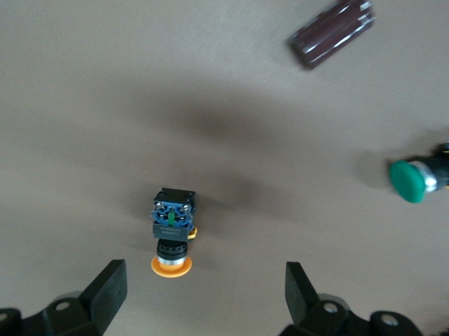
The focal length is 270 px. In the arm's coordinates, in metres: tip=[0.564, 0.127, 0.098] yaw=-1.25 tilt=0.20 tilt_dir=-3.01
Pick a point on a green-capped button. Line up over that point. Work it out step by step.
Green-capped button: at (407, 180)
Spot straight below the gripper: (217, 197)
Gap right in the image ≈ 0.162 m
Gap up in the image ≈ 0.026 m
Image right, in the arm's axes = (cos(yaw), sin(yaw)) = (cos(-1.25), sin(-1.25)) = (0.315, -0.949)
Image up, in the arm's axes = (-sin(yaw), cos(yaw)) = (0.949, 0.315)
Move = gap right · image right + gap up · image up = 0.162 · (0.315, -0.949) + 0.026 · (0.949, 0.315) = (0.076, -0.146) m
Target = tip + move = (0.564, 0.127) + (0.076, -0.146) = (0.640, -0.019) m
Distance to move = √(0.076² + (-0.146)²) = 0.165 m
Lined up before the move (within 0.02 m)? 0.165 ≥ 0.02, so no
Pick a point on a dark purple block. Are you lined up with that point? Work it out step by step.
Dark purple block: at (346, 17)
Spot straight below the gripper: (217, 197)
Gap right in the image ≈ 0.095 m
Gap up in the image ≈ 0.149 m
Image right, in the arm's axes = (cos(yaw), sin(yaw)) = (cos(-1.25), sin(-1.25)) = (0.315, -0.949)
Image up, in the arm's axes = (-sin(yaw), cos(yaw)) = (0.949, 0.315)
Move = gap right · image right + gap up · image up = 0.095 · (0.315, -0.949) + 0.149 · (0.949, 0.315) = (0.171, -0.043) m
Target = tip + move = (0.564, 0.127) + (0.171, -0.043) = (0.735, 0.084) m
Distance to move = √(0.171² + (-0.043)²) = 0.176 m
Lined up (within 0.02 m)? 0.176 ≥ 0.02, so no
